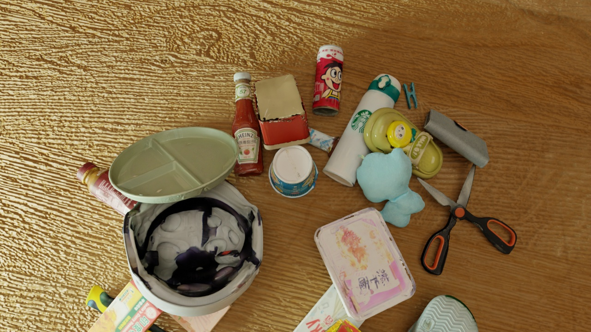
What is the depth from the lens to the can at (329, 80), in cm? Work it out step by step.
Edge pixels: (332, 44), (324, 116)
Real size parallel to the image plane ≈ 14.4 cm
Apparent size = √((332 - 324)² + (116 - 44)²) = 72 px
Focal length ≈ 420 px
Depth = focal length × real size / apparent size = 420 × 14.4 / 72 = 84.0 cm
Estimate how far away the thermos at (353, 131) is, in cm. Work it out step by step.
Edge pixels: (392, 76), (336, 181)
Real size parallel to the image plane ≈ 23.0 cm
Apparent size = √((392 - 336)² + (181 - 76)²) = 119 px
Depth = focal length × real size / apparent size = 420 × 23.0 / 119 = 81.2 cm
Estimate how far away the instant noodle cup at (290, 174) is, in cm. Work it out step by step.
Edge pixels: (293, 145), (293, 198)
Real size parallel to the image plane ≈ 9.8 cm
Apparent size = 198 - 145 = 53 px
Depth = focal length × real size / apparent size = 420 × 9.8 / 53 = 77.7 cm
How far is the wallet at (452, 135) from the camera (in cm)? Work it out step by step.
Edge pixels: (426, 116), (489, 160)
Real size parallel to the image plane ≈ 14.5 cm
Apparent size = √((489 - 426)² + (160 - 116)²) = 77 px
Depth = focal length × real size / apparent size = 420 × 14.5 / 77 = 79.1 cm
